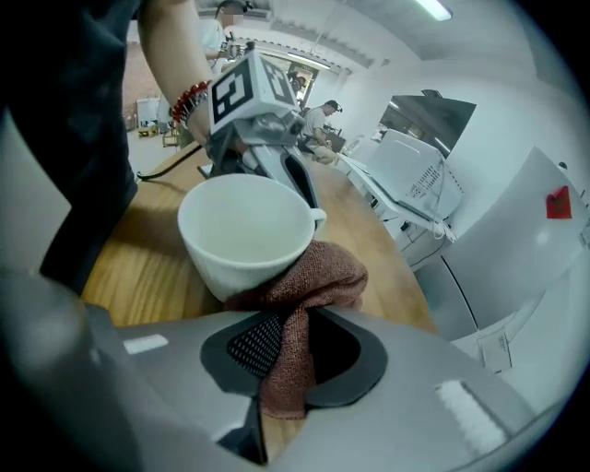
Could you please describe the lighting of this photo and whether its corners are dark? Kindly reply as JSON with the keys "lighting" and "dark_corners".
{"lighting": "bright indoor lighting", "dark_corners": true}
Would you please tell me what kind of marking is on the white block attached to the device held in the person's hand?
Black-and-white square marker patterns
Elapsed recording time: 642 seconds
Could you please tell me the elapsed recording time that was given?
642 seconds
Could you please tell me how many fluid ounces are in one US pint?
16 US fluid ounces
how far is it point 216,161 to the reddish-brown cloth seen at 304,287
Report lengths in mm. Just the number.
146
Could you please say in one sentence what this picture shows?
A wide-angle view shows a gripper holding a brown cloth against a white cup on a wooden table, while a person holds another device behind it and others are in the background.
